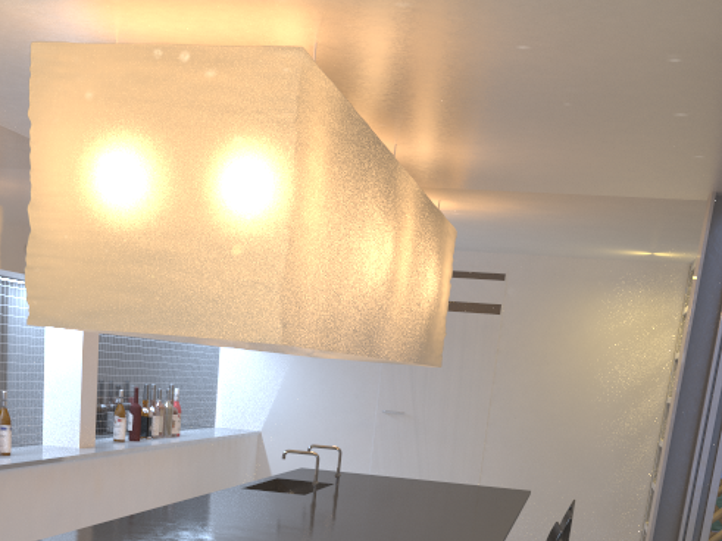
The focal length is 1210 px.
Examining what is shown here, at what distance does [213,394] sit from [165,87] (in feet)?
12.1

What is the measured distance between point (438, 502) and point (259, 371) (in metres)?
2.23

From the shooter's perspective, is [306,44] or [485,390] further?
[485,390]

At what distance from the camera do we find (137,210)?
209 centimetres

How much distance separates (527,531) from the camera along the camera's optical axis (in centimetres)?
546

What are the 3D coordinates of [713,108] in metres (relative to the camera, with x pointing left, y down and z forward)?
(-0.64, -0.26, 2.61)

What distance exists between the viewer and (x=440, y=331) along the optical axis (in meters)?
4.16

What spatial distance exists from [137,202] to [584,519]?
3.77 m

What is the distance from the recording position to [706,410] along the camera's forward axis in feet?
11.6

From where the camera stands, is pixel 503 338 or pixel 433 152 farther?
pixel 503 338

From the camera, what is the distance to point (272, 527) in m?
2.72

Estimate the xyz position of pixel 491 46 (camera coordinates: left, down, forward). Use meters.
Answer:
(-0.20, -0.32, 2.27)

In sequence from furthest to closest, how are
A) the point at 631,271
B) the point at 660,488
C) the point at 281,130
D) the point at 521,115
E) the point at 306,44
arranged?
the point at 631,271
the point at 660,488
the point at 521,115
the point at 306,44
the point at 281,130

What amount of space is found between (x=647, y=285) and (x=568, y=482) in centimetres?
83

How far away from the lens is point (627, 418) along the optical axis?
544 centimetres

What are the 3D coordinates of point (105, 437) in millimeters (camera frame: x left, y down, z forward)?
(900, 543, 4388)

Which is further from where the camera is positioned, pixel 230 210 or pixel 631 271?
pixel 631 271

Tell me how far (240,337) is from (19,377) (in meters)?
1.85

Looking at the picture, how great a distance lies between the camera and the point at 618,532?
5393 millimetres

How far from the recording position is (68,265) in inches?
82.9

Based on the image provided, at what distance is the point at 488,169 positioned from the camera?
137 inches

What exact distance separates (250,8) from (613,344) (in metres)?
3.62

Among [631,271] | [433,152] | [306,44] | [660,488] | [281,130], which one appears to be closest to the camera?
[281,130]
